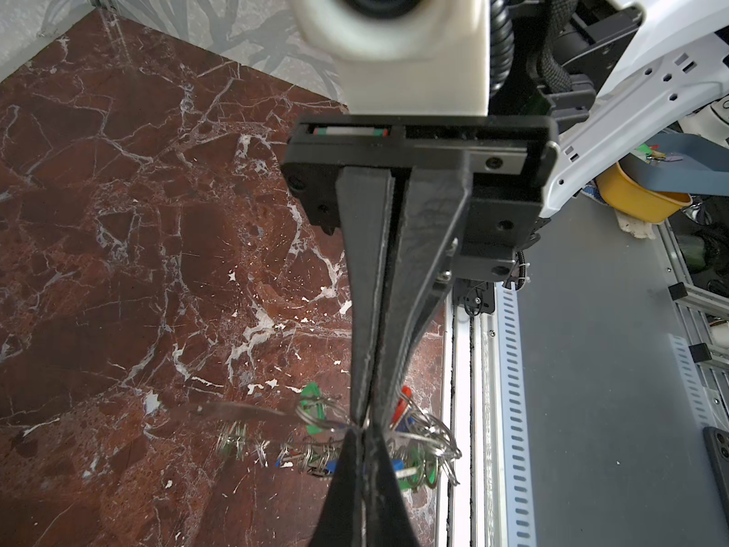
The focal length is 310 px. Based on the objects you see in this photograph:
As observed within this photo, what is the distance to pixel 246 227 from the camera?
44.7 cm

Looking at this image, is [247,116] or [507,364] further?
[247,116]

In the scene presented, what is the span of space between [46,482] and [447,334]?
461 mm

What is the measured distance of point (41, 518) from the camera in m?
0.273

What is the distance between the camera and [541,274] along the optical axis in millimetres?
561

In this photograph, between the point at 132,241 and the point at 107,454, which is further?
the point at 132,241

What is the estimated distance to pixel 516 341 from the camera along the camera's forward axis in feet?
1.592

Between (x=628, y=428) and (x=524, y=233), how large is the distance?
537 millimetres

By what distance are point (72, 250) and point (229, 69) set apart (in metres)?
0.404

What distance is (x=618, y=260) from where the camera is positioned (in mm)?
636

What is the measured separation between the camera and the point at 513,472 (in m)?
0.397

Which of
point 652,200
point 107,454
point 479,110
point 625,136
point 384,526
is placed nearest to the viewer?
point 384,526

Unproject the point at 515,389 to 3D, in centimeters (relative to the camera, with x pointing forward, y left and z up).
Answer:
(44.9, -22.0, -15.8)

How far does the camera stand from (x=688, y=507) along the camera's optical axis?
0.443 meters

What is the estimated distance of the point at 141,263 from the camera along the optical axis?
38.7 cm

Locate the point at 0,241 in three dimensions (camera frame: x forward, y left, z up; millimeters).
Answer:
(355, 420, 34)

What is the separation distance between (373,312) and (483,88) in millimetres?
83
